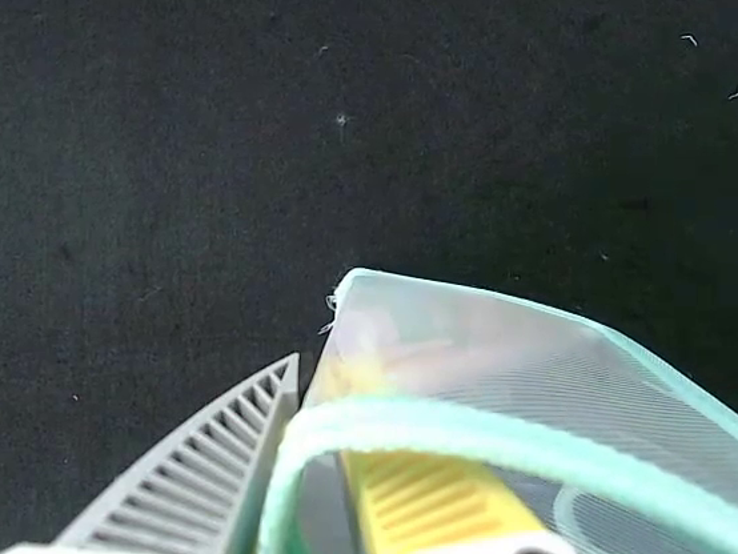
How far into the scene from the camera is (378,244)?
0.25m

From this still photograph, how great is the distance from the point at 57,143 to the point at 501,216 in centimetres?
19.2

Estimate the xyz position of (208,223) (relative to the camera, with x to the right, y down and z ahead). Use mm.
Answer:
(-68, -23, 254)

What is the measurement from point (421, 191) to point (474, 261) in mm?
37

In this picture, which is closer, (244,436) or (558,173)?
(244,436)

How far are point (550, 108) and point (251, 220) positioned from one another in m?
0.14

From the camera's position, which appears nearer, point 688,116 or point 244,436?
point 244,436

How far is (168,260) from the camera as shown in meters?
0.25

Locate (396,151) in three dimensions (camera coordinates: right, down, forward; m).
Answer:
(0.012, -0.054, 0.258)

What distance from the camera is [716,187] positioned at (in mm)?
260

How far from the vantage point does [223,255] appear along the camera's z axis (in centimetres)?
25.3

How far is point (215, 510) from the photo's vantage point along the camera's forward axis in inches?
3.49

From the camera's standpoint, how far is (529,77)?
263 mm

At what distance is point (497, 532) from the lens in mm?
88

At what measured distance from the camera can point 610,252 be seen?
25.6cm

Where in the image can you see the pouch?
[528, 365]

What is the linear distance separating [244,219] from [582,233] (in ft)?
0.46
